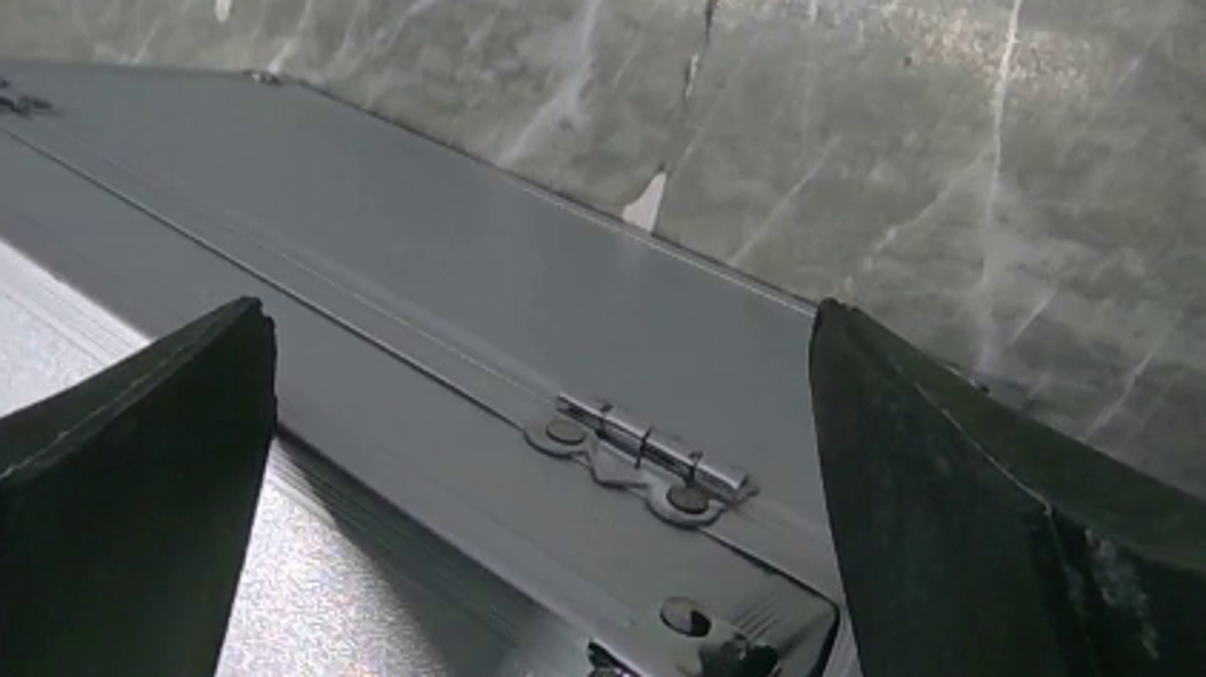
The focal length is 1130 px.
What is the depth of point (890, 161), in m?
0.26
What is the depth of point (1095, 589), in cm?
6.6
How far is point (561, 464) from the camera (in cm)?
16.2
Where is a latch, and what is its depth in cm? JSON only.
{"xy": [684, 484], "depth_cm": 16.4}
